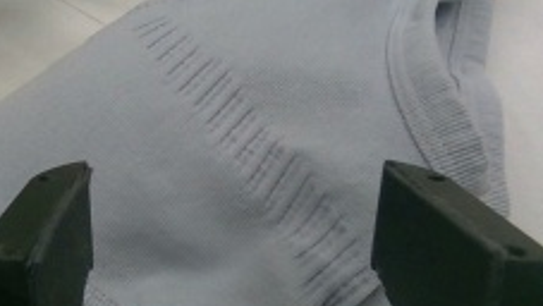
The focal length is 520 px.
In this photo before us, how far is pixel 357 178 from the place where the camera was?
0.458 ft

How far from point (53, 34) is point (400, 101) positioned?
0.638 feet

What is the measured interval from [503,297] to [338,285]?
0.200 feet

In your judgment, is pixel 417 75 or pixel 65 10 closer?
pixel 417 75

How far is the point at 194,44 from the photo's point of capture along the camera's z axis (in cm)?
16.2

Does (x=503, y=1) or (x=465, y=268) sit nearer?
(x=465, y=268)

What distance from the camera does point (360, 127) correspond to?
5.83 inches

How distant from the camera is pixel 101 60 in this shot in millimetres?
160

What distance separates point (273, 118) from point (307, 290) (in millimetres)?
48

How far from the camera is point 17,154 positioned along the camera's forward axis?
0.151 m

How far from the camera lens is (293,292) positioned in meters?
0.129

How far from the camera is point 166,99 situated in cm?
15.1

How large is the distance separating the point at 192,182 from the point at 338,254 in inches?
1.68

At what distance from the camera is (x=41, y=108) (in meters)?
0.155

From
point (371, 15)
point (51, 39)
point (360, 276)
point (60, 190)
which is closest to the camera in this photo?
point (60, 190)

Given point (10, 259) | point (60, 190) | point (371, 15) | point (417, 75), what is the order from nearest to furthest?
1. point (10, 259)
2. point (60, 190)
3. point (417, 75)
4. point (371, 15)

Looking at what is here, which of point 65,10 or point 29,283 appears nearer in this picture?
point 29,283

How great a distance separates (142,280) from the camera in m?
0.140

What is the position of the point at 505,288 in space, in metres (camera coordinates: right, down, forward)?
(0.030, 0.018, 0.073)

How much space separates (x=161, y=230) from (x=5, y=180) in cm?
5.4

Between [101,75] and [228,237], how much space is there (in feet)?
0.213

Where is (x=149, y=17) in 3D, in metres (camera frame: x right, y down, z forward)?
(-0.041, -0.046, 0.172)

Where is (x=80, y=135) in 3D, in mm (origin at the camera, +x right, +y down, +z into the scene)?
(-57, -6, 150)
